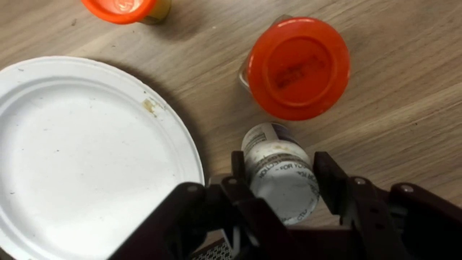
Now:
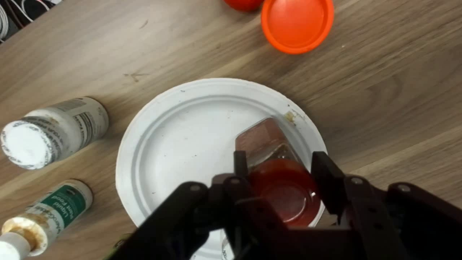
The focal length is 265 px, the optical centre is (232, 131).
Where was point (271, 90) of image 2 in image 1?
[123, 74]
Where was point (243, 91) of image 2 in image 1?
[91, 73]
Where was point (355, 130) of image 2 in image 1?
[236, 127]
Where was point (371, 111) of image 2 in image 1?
[252, 105]
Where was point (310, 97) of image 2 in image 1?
[183, 86]
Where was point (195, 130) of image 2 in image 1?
[54, 120]
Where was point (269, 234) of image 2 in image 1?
on the gripper
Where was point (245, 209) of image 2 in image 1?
on the gripper
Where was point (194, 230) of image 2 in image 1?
on the gripper
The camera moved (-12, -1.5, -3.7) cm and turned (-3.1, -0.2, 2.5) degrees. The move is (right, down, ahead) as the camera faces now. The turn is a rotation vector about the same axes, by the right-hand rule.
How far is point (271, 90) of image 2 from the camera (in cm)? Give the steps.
In image 1: (123, 74)
Lens distortion: small
Without the rotation = (123, 74) rotated by (3.1, 0.2, -2.5) degrees = (120, 64)
Parallax in x = 120 − 271 = -151 px
Pixels from centre = 120 − 232 = -112 px
Depth = (focal length × move right − pixels from centre × move ahead) / parallax = (265 × (-12) − (-112) × (-3.7)) / (-151) = (-3180 − 414.4) / (-151) = -3594.4 / (-151) = 23.8 cm
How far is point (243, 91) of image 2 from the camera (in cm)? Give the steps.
In image 1: (91, 73)
Lens distortion: small
Without the rotation = (91, 73) rotated by (3.1, 0.2, -2.5) degrees = (88, 64)
Parallax in x = 88 − 243 = -155 px
Pixels from centre = 88 − 232 = -144 px
Depth = (focal length × move right − pixels from centre × move ahead) / parallax = (265 × (-12) − (-144) × (-3.7)) / (-155) = (-3180 − 532.8) / (-155) = -3712.8 / (-155) = 24.0 cm
